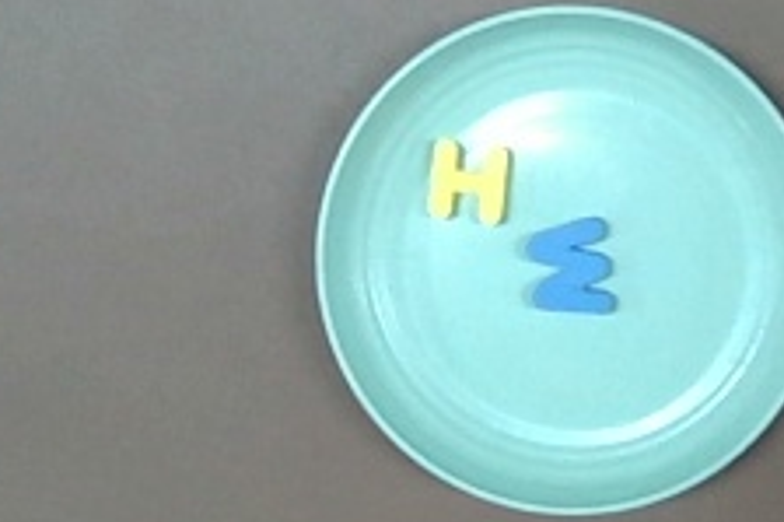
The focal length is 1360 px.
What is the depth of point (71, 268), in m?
0.57
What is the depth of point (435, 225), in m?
0.55
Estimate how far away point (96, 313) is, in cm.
57.6
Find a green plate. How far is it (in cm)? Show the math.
Position in the image: (670, 401)
Endpoints: (572, 8), (572, 513)
Apparent size = 513 - 8 = 505 px
Physical size ~ 19.9 cm
Depth = focal length * physical size / apparent size = 1360 * 19.9 / 505 = 53.6 cm
